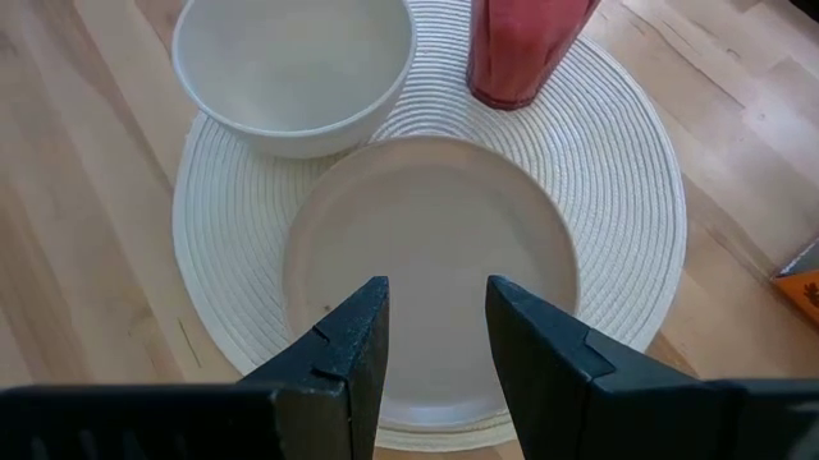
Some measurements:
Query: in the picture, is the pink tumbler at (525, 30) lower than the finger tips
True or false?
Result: false
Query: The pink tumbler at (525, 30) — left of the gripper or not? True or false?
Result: false
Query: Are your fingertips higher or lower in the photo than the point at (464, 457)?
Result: higher
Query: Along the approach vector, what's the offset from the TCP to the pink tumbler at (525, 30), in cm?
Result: 18
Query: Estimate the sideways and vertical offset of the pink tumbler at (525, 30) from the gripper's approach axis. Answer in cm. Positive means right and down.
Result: 6, -8
